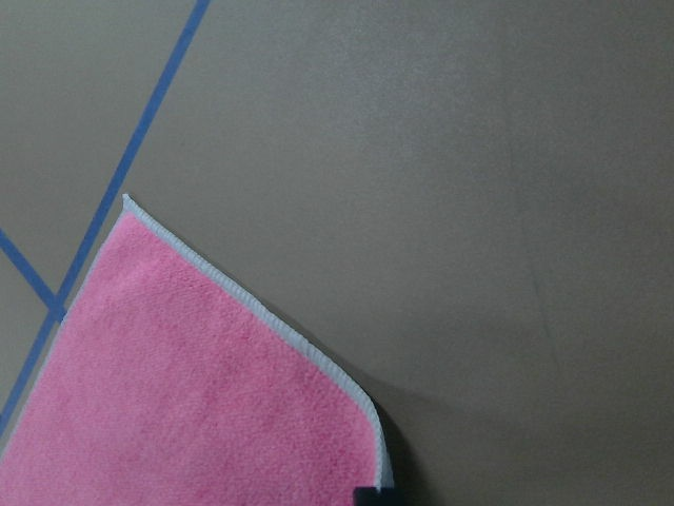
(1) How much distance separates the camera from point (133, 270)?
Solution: 27.0 cm
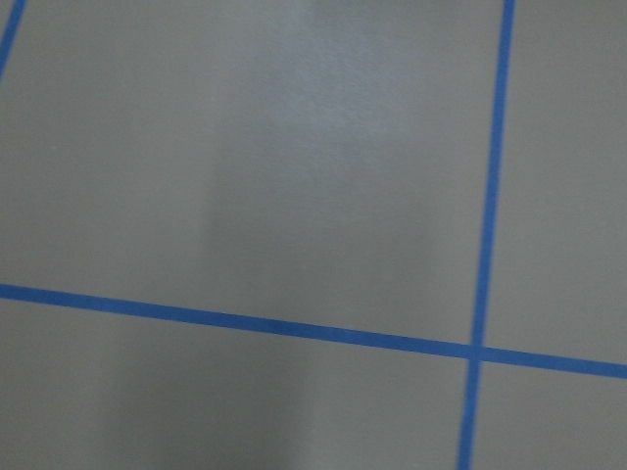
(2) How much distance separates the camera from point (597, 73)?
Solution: 37.9 cm
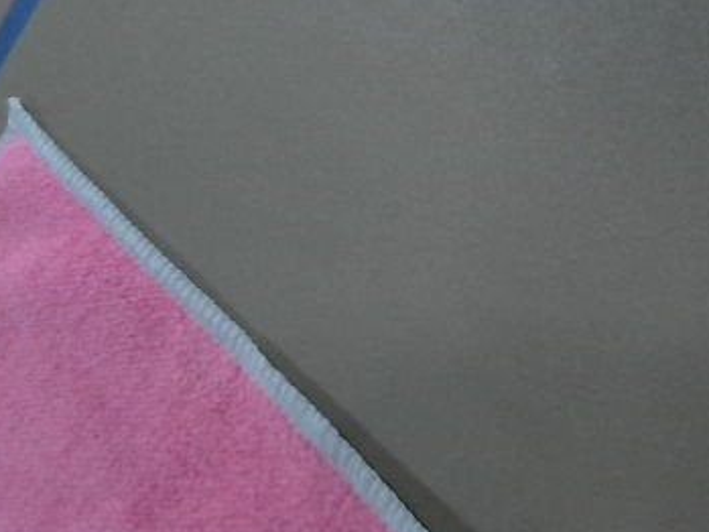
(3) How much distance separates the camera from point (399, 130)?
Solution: 21.7 cm
